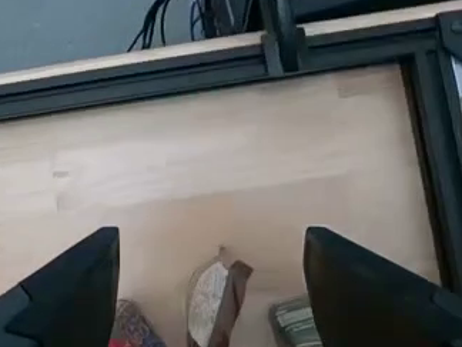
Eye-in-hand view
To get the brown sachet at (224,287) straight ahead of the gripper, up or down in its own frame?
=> down
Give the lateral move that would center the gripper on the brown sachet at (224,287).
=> 1.1 cm right
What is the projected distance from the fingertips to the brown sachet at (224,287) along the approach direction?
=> 5.3 cm
